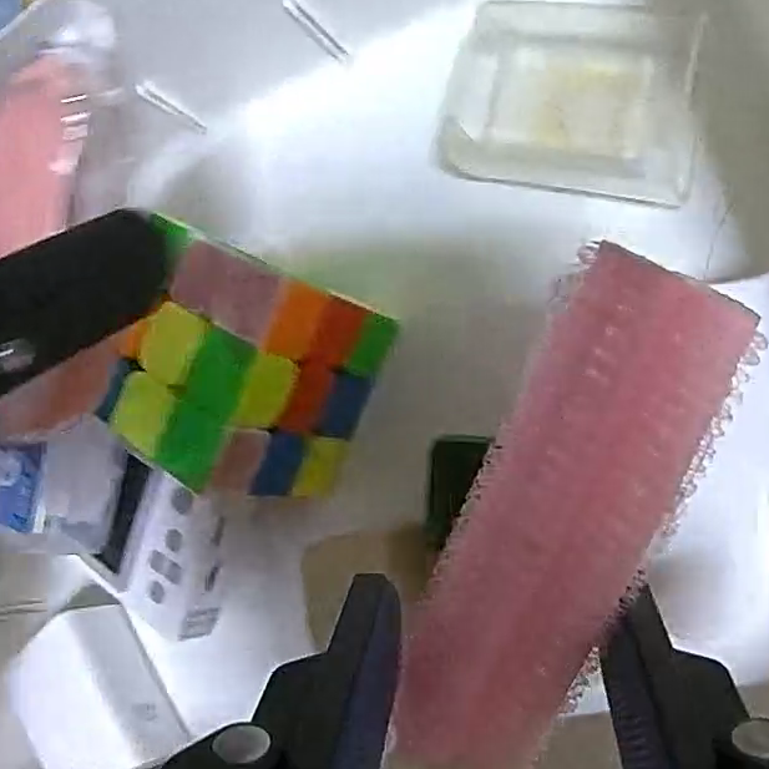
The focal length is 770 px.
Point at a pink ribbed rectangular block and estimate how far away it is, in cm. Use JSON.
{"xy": [635, 368], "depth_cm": 9.0}
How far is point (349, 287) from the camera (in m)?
0.21
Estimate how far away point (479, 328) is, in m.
0.20
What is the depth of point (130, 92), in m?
0.21
